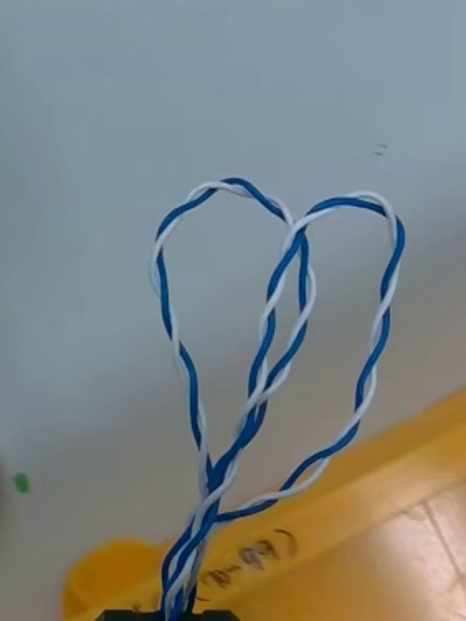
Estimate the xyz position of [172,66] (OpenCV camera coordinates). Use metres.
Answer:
(-0.023, -0.093, 0.248)

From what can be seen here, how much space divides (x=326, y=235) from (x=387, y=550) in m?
0.13

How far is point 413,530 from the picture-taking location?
10.64 inches

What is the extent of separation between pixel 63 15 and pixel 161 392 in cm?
15.0

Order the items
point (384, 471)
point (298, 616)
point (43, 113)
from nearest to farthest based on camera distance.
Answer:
point (384, 471) < point (43, 113) < point (298, 616)

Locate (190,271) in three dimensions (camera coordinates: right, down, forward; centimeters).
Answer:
(-1.7, -1.5, 25.5)

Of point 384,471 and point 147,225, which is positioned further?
point 147,225

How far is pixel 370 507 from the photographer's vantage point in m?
0.20

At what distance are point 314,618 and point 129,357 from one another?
0.13 meters

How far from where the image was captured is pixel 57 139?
0.808 ft

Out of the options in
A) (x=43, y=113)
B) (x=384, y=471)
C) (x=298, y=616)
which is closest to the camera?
(x=384, y=471)

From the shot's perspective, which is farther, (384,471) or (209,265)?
(209,265)

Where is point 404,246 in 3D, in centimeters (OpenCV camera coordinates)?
(6.7, -2.5, 26.3)

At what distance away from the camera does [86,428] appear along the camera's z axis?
25.8 centimetres

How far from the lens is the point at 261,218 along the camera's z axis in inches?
10.07

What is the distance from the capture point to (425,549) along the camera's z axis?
27.1 cm

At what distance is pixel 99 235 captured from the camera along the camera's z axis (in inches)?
9.90

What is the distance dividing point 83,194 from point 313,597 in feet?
0.61

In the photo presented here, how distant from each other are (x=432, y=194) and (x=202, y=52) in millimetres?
105

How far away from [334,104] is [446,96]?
0.04m

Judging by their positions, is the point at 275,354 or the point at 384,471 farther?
the point at 275,354

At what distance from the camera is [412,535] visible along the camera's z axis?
0.27m

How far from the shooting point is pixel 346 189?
0.26m
